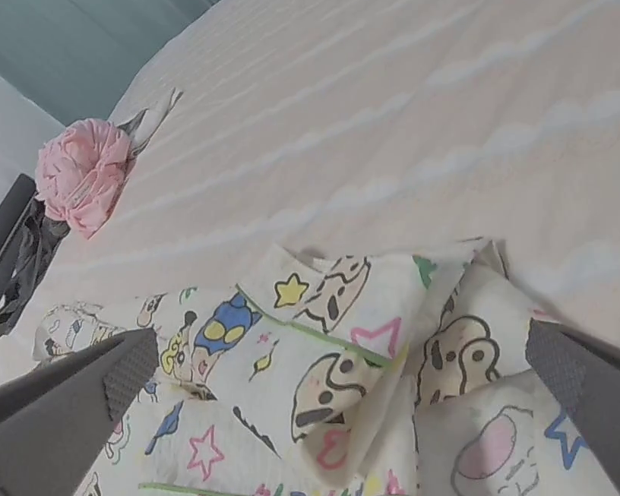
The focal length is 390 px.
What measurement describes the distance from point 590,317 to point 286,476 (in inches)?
5.52

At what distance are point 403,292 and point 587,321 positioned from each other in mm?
74

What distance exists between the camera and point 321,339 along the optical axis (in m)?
0.162

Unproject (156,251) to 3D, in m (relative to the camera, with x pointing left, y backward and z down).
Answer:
(0.170, -0.432, 0.009)

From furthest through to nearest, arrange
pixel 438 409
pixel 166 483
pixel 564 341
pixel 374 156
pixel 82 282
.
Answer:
pixel 82 282, pixel 374 156, pixel 166 483, pixel 438 409, pixel 564 341

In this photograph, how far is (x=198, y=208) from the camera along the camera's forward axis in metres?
0.408

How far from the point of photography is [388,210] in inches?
9.18

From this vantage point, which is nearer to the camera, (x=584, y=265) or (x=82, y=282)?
(x=584, y=265)

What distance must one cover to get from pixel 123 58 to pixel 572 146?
2.251 metres

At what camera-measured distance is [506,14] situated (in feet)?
0.743

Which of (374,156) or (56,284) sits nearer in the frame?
(374,156)

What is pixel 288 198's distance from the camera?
309 millimetres

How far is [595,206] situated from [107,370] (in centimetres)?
18.3

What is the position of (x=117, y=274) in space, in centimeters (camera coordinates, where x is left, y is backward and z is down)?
(24.0, -48.0, 4.1)

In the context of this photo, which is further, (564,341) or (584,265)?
(584,265)

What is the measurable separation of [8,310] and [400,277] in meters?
0.954

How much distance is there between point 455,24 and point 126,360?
1.010 feet

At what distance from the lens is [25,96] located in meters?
2.236

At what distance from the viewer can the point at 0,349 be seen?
761mm

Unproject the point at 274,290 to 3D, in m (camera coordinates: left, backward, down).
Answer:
(0.021, -0.245, 0.026)

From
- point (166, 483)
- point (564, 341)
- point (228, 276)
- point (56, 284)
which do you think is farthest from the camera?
point (56, 284)

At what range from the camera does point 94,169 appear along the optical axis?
0.657m

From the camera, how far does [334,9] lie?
44.0 centimetres
